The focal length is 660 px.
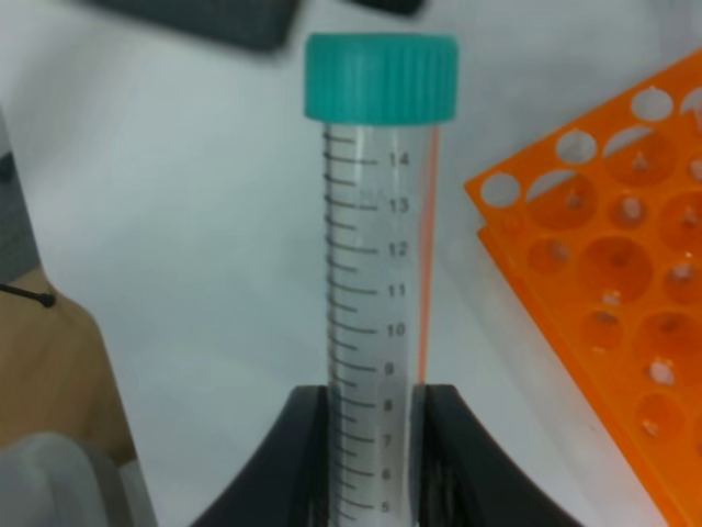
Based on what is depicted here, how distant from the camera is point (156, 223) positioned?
14.47 inches

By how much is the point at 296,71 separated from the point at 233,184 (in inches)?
2.78

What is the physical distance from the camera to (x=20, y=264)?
141.6 cm

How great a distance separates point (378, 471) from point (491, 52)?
27.0 cm

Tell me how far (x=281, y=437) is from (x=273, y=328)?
0.772 ft

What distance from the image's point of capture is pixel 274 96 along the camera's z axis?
1.181 ft

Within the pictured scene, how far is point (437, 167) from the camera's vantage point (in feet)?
1.061

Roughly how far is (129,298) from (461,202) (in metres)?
0.185

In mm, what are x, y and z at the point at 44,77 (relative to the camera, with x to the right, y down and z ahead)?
(-189, -118, 414)

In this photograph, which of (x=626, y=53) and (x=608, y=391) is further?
(x=626, y=53)

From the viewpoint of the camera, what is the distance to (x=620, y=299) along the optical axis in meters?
0.242

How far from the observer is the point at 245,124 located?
36.1 centimetres

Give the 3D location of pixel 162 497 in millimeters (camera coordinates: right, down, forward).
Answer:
(-92, 113, 329)

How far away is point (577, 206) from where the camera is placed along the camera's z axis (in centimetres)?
25.5

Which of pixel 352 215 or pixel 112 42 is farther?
pixel 112 42

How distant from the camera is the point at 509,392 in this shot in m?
0.287

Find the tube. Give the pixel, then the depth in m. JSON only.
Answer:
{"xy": [374, 273], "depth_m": 0.099}

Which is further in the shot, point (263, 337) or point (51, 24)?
point (51, 24)
